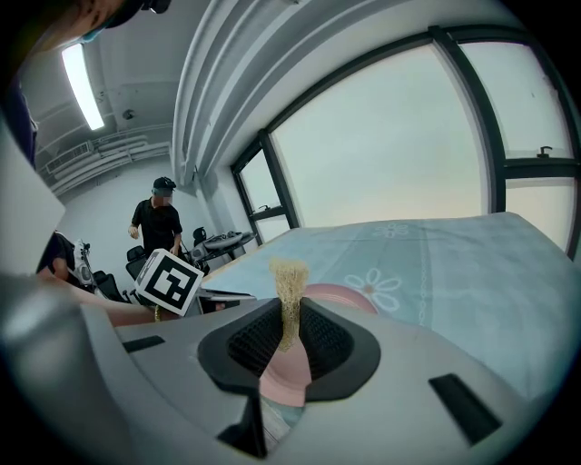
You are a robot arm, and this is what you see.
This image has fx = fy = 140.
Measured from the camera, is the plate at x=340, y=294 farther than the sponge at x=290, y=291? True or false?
True.

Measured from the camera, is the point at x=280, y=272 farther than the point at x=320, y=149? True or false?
False.

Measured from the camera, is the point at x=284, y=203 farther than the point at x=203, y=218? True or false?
False.

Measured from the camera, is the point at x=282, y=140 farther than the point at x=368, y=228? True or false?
True.

